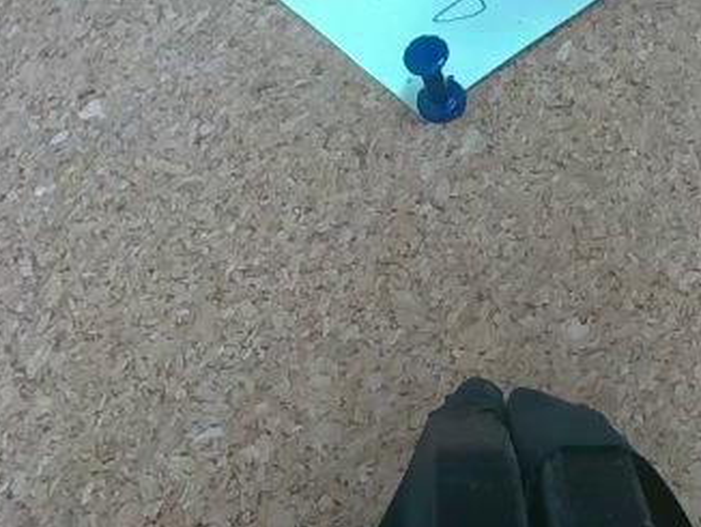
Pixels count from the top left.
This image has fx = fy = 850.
Depth of pixel (534, 353) from the viewer, in inches?
Answer: 4.3 inches
does pixel (110, 155) sit closer to the lens than pixel (560, 392) does
Answer yes or no.
Answer: no
From where the camera sits, does pixel (211, 119) lie nearer than pixel (302, 476)? Answer yes or no.
Answer: no
Now find how far pixel (84, 431) is from pixel (211, 119). Answer in inches.
Answer: 2.1 inches
